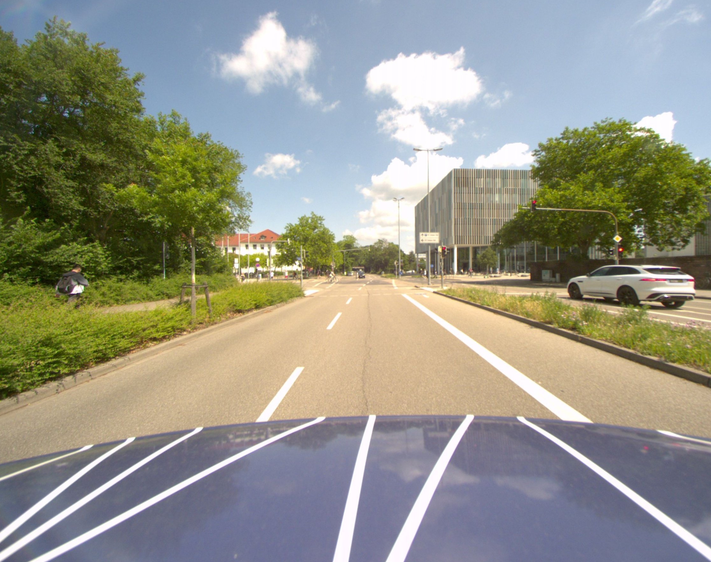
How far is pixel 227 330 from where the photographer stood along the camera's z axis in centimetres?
863

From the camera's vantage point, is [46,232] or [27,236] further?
[46,232]

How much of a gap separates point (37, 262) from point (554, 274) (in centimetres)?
3911

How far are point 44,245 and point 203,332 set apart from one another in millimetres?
7275

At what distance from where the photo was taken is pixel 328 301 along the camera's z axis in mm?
16180

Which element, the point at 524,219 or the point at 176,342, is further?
the point at 524,219

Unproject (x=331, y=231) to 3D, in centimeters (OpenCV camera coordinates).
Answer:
(-425, -920, 5382)

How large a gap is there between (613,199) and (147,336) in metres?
29.5

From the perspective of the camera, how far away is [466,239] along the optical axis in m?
73.6

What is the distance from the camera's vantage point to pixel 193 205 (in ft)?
25.0

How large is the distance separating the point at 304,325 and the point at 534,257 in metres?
75.7

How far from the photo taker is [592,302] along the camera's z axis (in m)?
13.4

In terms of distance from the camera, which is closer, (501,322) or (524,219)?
(501,322)

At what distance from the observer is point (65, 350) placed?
443 centimetres

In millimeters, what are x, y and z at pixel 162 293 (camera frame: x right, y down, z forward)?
(-9664, 606, 15303)

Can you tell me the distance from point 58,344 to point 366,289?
21.7 metres

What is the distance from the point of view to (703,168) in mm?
21820

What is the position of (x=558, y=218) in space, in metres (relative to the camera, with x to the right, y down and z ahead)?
(17.54, -5.33, 23.65)

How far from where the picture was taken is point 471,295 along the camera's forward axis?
48.7 ft

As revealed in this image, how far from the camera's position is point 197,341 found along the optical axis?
7.26 m

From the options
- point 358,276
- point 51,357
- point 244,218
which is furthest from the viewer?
point 358,276

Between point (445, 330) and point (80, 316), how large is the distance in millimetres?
7844

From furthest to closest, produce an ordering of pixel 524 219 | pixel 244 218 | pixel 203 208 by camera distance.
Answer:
pixel 244 218 → pixel 524 219 → pixel 203 208
